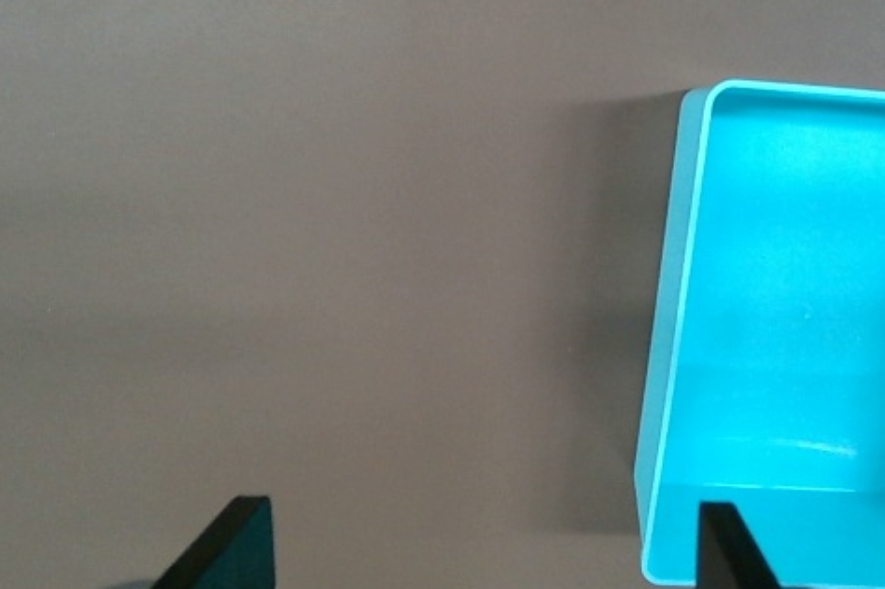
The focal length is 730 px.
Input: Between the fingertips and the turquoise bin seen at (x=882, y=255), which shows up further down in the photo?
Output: the fingertips
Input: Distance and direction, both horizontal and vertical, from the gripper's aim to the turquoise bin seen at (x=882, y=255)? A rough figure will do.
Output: right by 26cm / up by 2cm
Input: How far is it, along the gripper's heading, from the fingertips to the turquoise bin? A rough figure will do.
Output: 35cm
